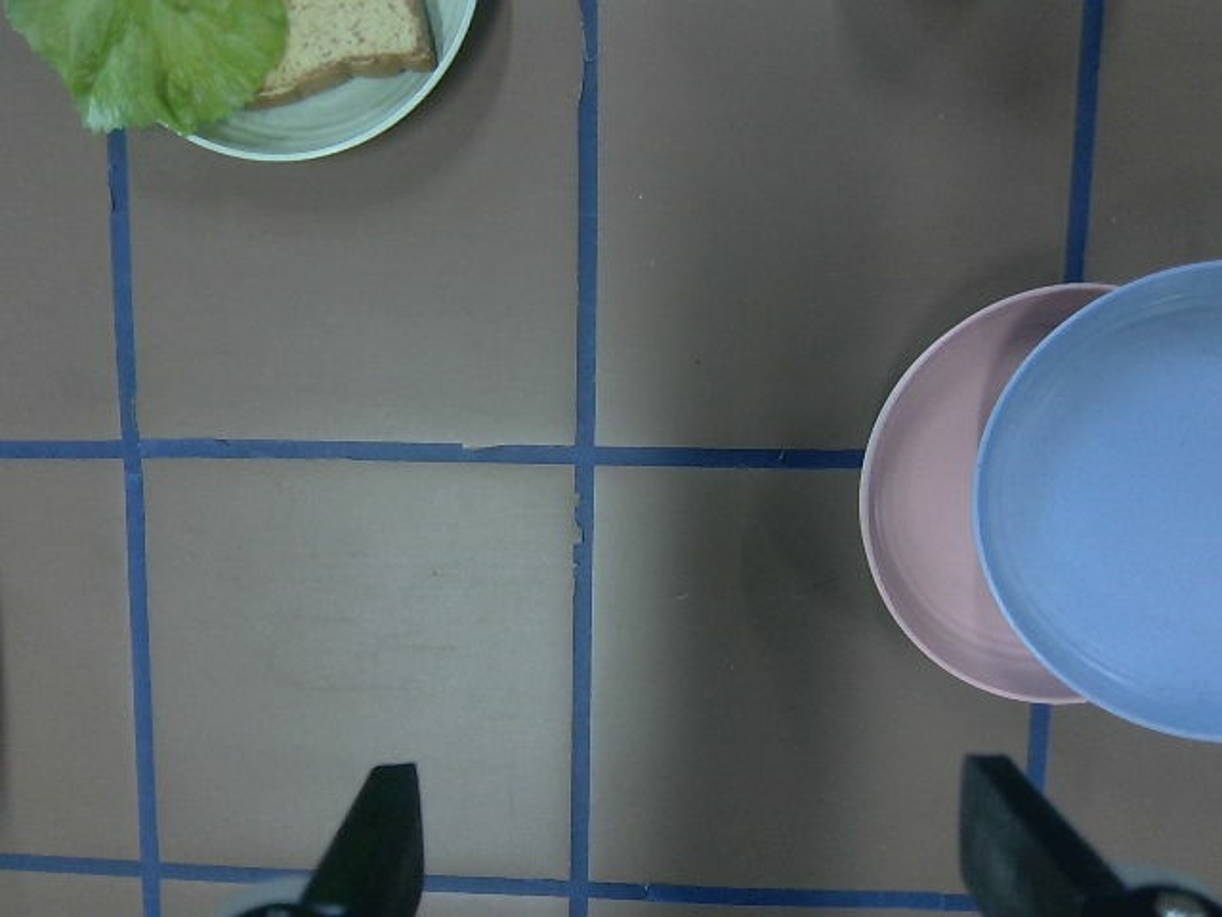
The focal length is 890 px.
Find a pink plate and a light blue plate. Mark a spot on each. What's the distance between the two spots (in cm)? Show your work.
Pink plate: pixel (919, 469), depth ≈ 44.8 cm
Light blue plate: pixel (1100, 447), depth ≈ 43.7 cm
Gap across the image ≈ 8.6 cm
Depth gap = 44.8 − 43.7 = 1.1 cm
Total distance = √(gap across the image² + depth gap²) = √(8.6² + 1.1²) = 8.7 cm
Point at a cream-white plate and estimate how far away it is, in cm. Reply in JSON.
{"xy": [346, 115], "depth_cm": 43.9}
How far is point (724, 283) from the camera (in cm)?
44.8
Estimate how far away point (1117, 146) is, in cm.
43.3
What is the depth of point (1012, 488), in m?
0.44
